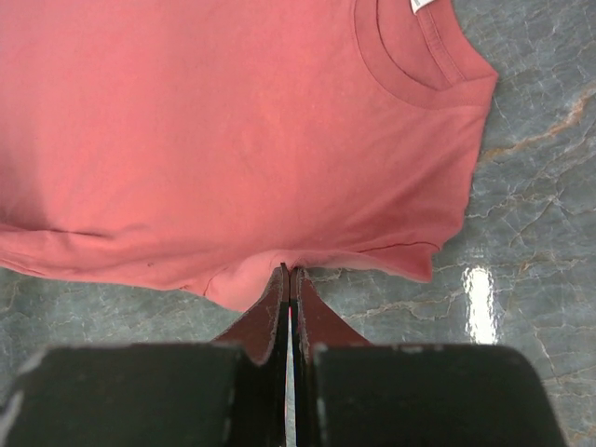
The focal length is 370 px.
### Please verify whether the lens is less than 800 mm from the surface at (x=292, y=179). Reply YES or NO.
YES

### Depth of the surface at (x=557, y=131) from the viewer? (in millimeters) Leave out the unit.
265

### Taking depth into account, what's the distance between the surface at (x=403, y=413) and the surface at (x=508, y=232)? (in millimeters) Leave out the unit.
287

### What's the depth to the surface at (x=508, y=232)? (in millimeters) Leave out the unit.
274

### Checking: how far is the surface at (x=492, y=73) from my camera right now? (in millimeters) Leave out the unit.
283

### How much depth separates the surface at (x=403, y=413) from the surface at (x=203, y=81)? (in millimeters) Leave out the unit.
362

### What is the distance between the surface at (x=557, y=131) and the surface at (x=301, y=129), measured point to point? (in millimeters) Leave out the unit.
205

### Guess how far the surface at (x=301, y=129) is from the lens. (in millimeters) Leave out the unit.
344

